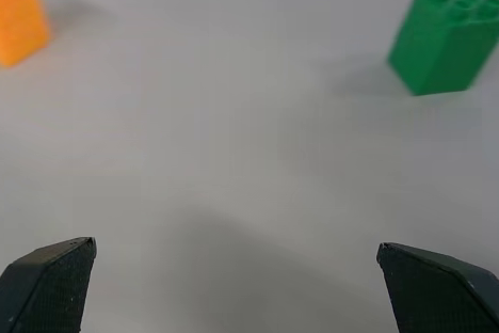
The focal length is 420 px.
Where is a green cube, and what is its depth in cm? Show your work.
Pixel: (454, 27)
Edge pixels: (408, 13), (485, 61)
Span in pixels = sqrt((485 - 408)^2 + (61 - 13)^2) = 91 px
Real span ≈ 4.2 cm
Depth = focal length * real span / span in pixels = 420 * 4.2 / 91 = 19.4 cm
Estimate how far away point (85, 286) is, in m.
0.097
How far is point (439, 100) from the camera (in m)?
0.191
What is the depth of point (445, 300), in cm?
7.5
